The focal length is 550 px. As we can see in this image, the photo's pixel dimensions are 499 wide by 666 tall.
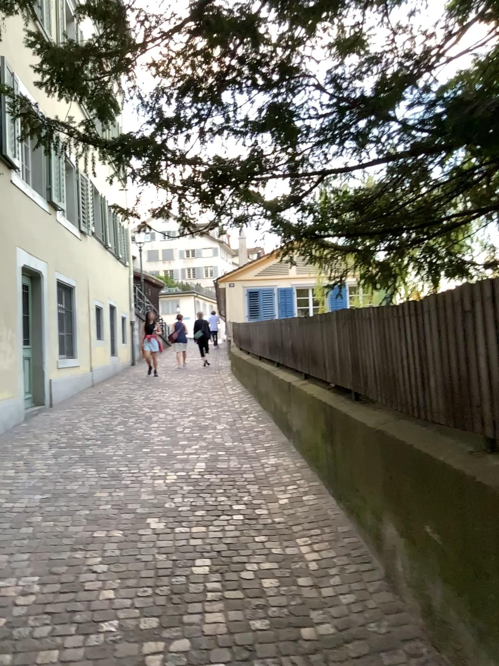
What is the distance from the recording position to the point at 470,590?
1909 mm

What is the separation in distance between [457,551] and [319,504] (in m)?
2.09

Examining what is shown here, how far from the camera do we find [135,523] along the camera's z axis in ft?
12.4

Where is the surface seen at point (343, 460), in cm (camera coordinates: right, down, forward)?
(64, 91, 372)

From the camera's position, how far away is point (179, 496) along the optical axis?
4289mm

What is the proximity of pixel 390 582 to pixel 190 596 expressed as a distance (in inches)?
39.7

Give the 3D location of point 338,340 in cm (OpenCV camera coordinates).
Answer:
(68, 11, 422)

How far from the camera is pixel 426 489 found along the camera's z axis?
2.31 m

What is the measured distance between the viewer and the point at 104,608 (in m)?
2.68

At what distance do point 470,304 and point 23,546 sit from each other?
116 inches

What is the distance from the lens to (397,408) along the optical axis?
9.96 feet

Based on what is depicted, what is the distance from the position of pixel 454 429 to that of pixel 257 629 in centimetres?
126

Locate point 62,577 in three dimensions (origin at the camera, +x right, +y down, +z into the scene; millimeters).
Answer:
(-1006, 1360, 2992)

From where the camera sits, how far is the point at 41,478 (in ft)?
15.4

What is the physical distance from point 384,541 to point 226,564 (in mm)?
918

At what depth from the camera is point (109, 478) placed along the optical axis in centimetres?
472

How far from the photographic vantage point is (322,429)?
4.33 meters
